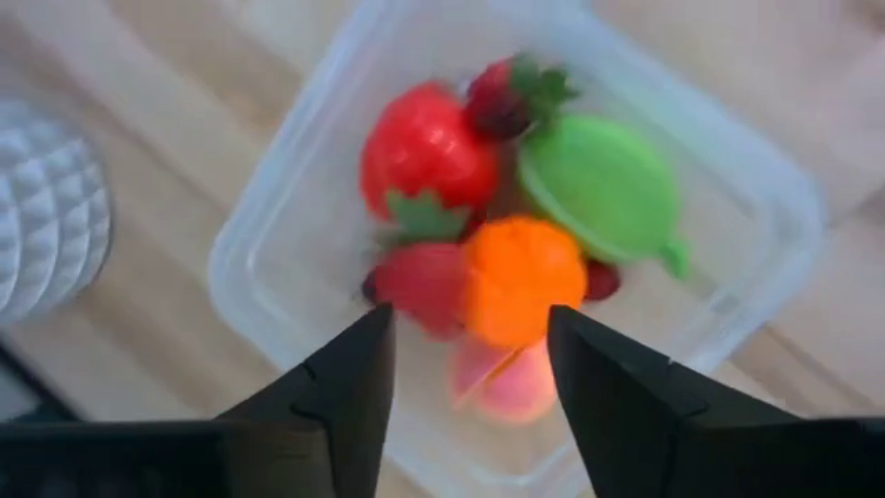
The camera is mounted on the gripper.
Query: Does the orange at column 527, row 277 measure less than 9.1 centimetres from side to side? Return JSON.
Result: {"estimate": true}
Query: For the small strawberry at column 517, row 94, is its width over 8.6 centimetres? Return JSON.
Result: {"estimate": false}
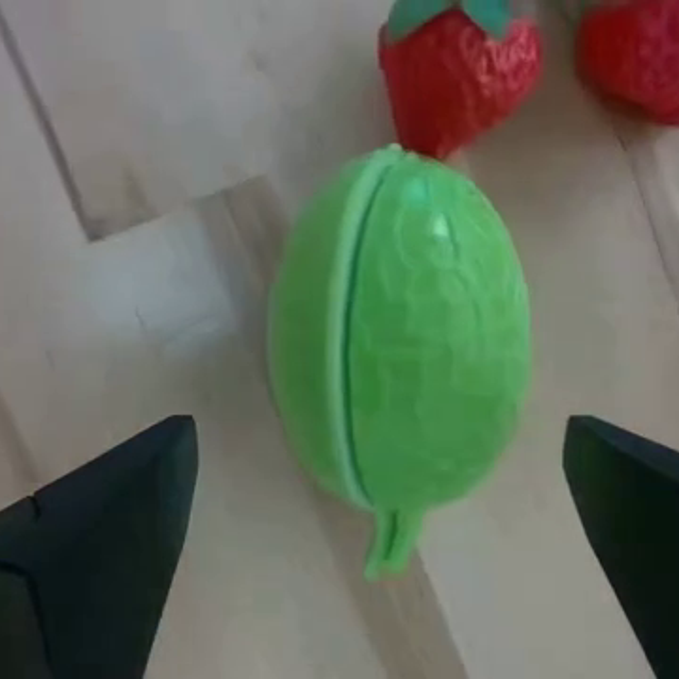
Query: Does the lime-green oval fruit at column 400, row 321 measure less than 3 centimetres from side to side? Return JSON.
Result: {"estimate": false}
